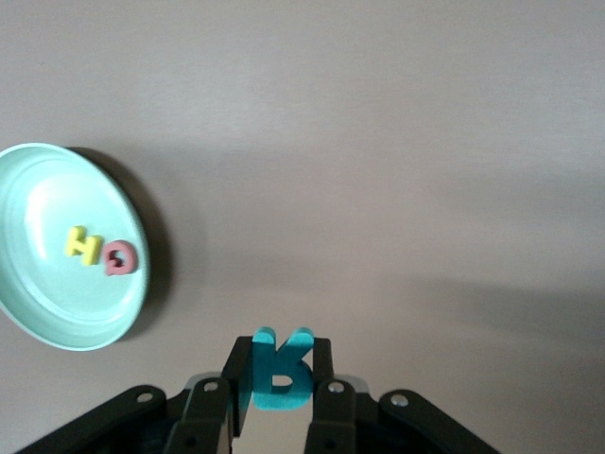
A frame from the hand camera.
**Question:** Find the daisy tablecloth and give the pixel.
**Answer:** Not visible

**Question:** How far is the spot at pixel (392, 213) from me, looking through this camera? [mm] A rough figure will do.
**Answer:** 279

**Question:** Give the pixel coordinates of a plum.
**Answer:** No plum visible

